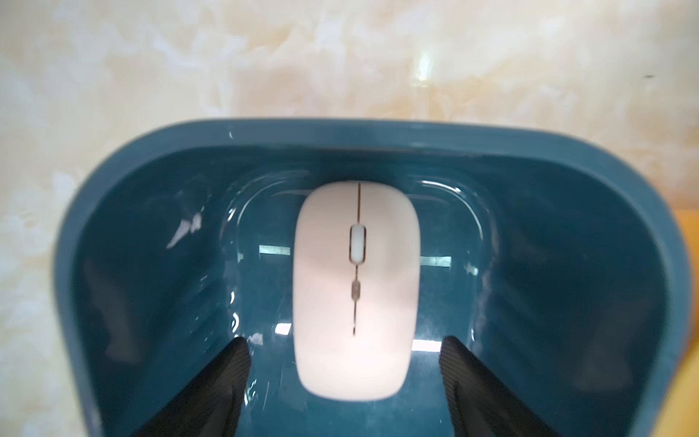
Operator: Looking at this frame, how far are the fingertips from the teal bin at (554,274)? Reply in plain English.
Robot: The gap between the jaw tips and the teal bin at (554,274) is about 0.081 m.
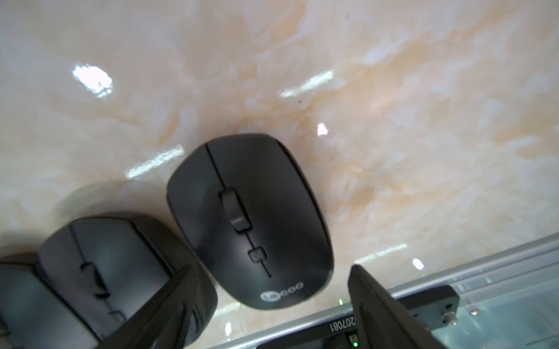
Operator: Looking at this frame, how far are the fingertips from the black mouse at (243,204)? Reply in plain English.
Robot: The gap between the jaw tips and the black mouse at (243,204) is about 0.047 m.
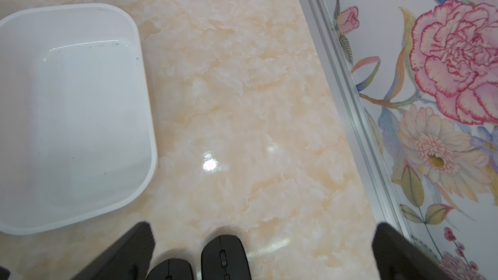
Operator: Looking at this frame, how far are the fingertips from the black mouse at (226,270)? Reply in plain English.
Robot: The gap between the jaw tips and the black mouse at (226,270) is about 0.235 m.
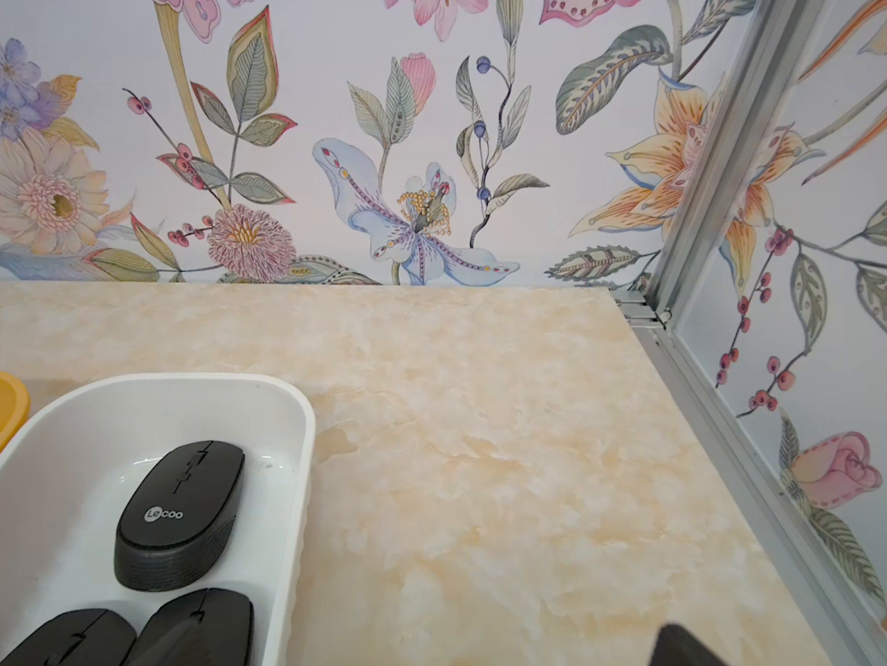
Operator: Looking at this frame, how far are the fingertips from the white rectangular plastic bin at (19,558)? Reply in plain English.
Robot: The gap between the jaw tips and the white rectangular plastic bin at (19,558) is about 0.281 m.
